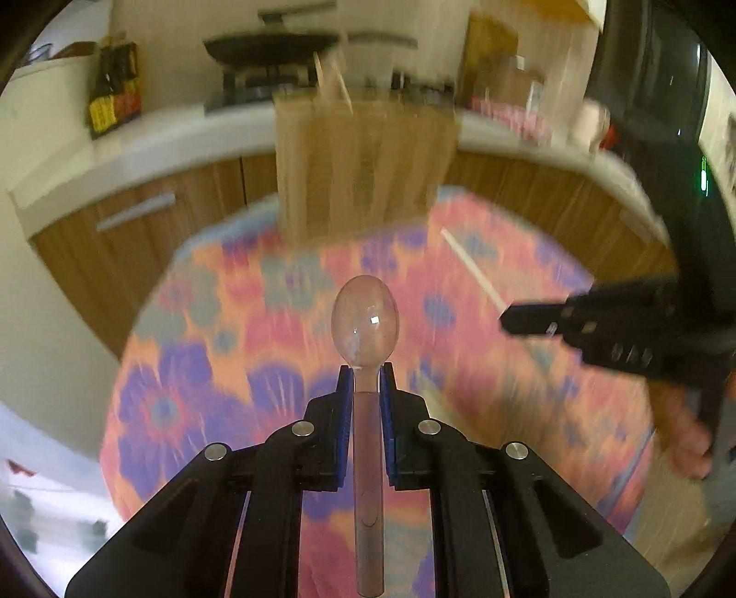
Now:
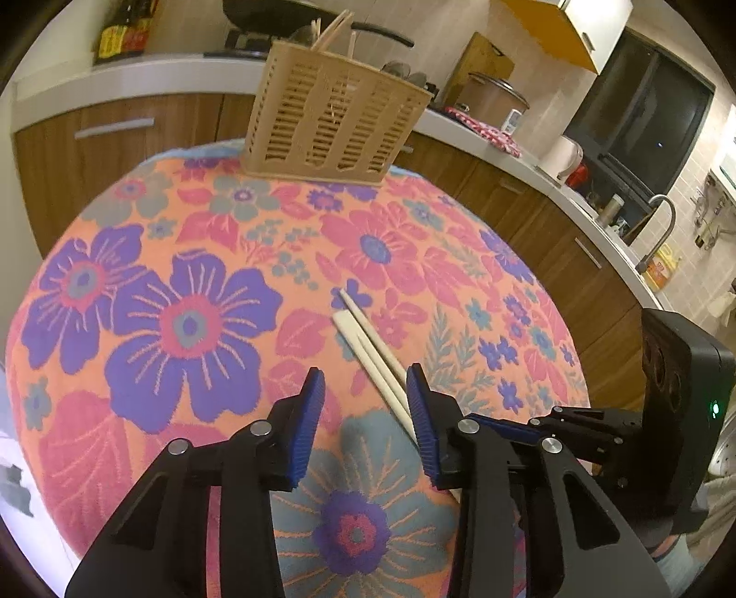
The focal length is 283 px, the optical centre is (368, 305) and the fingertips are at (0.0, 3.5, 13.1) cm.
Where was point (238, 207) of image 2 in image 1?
[294, 295]
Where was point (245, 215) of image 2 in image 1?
[304, 304]
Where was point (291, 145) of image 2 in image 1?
[330, 206]
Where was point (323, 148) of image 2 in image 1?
[364, 199]
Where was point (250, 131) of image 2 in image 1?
[282, 201]
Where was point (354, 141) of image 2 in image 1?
[395, 186]
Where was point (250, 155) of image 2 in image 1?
[289, 227]
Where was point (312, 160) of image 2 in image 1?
[355, 213]
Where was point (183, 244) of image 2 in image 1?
[251, 353]
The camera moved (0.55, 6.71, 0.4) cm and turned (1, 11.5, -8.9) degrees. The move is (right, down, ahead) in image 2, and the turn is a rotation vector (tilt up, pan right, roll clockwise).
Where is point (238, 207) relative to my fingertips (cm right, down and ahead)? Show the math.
In image 1: (294, 295)
Lens distortion: too large to triangulate
Depth by eye ≈ 21.8 cm
Right of the camera ≈ -11.3 cm
Down from the camera ≈ -8.5 cm
From the fingertips = (right, down, depth) − fingertips = (-11.3, -8.5, 21.8) − (0.0, 3.5, 13.1) = (-11.3, -12.0, 8.7) cm
Would the fingertips close on that exact spot? no
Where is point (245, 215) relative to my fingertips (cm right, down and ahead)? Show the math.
In image 1: (304, 304)
Lens distortion: too large to triangulate
Depth by eye ≈ 21.5 cm
Right of the camera ≈ -10.4 cm
Down from the camera ≈ -7.6 cm
From the fingertips = (right, down, depth) − fingertips = (-10.4, -7.6, 21.5) − (0.0, 3.5, 13.1) = (-10.4, -11.1, 8.4) cm
Would the fingertips close on that exact spot? no
